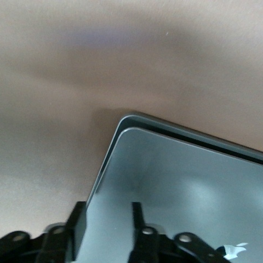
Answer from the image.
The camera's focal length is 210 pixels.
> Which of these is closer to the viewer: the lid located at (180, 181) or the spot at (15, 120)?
The spot at (15, 120).
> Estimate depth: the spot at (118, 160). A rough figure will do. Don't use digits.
Seventeen centimetres.
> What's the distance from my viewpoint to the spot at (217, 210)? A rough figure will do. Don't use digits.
Twenty centimetres.
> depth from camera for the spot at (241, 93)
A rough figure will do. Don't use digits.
Fourteen centimetres.
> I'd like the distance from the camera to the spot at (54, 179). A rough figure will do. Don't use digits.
Eighteen centimetres.
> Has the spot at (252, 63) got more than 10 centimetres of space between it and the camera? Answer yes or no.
Yes.
